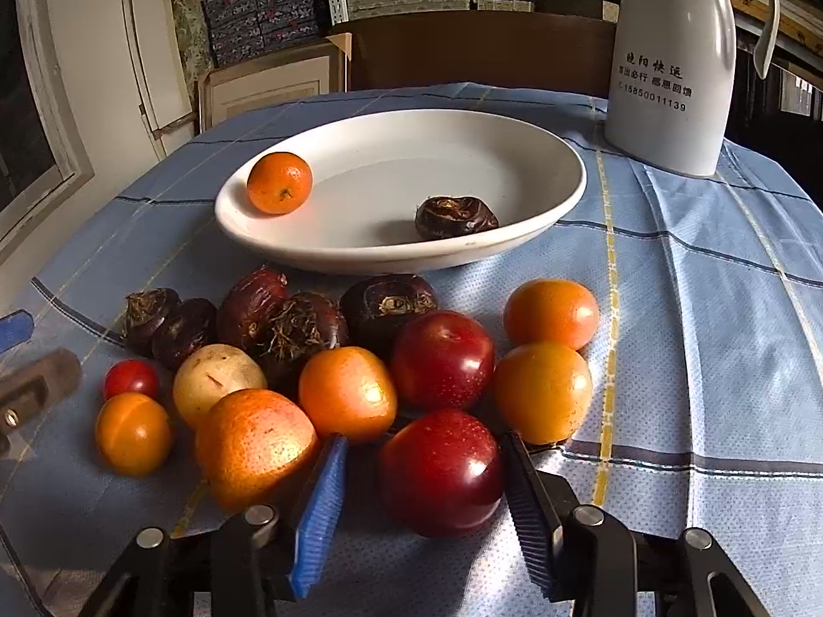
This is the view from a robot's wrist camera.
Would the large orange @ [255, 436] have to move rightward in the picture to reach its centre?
yes
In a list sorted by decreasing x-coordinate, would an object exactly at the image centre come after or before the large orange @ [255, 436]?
before
